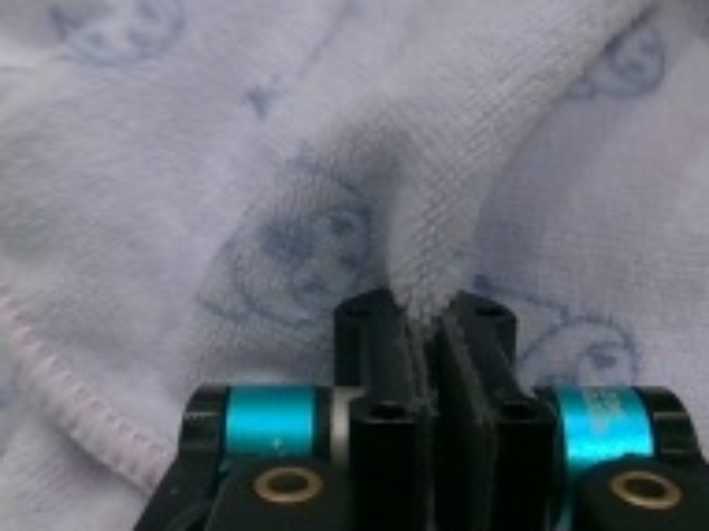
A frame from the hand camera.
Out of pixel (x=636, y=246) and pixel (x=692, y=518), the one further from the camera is pixel (x=636, y=246).
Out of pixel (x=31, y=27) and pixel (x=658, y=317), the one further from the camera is pixel (x=31, y=27).
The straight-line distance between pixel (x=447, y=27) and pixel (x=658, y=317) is 0.052m.
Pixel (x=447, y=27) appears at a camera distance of 0.120m.
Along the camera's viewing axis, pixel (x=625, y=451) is 0.080m out.
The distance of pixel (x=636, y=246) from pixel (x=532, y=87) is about 0.029m.
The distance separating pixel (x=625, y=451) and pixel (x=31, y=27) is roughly 0.169m.
